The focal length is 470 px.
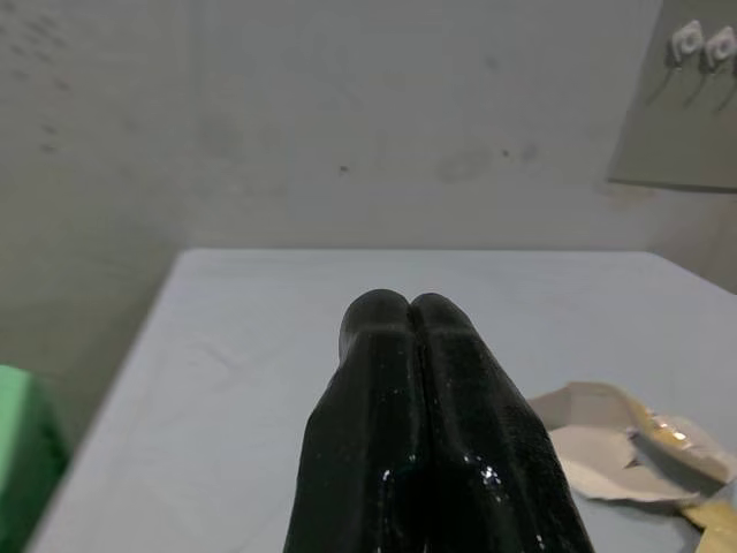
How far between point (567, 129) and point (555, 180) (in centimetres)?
8.3

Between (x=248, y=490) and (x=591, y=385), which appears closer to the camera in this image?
(x=248, y=490)

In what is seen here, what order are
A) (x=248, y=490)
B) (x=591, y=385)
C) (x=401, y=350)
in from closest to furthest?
1. (x=401, y=350)
2. (x=248, y=490)
3. (x=591, y=385)

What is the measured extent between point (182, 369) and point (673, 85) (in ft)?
2.711

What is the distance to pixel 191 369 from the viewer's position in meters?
0.380

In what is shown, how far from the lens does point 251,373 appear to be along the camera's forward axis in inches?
14.93

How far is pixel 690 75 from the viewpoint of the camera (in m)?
0.735

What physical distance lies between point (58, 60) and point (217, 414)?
1.551 ft

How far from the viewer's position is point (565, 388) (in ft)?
1.080

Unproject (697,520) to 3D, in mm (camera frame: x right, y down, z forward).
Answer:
(185, 140, 265)

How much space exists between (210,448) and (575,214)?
0.705 m

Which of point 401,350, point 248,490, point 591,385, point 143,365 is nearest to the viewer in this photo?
point 401,350

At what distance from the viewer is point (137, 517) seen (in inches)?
9.76

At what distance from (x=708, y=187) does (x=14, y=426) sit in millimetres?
1064

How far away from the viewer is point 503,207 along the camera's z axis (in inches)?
30.96

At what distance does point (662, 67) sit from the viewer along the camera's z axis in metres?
0.728

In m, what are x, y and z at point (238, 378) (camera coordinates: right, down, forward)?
(-0.110, 0.082, 0.373)

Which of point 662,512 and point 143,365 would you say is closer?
point 662,512

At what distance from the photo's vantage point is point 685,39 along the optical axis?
2.321 ft

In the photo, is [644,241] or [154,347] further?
[644,241]

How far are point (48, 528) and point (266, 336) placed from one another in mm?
221

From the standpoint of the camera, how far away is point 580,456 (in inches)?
12.29

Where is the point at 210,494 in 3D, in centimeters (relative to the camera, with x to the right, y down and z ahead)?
(-9.6, 12.6, 26.6)
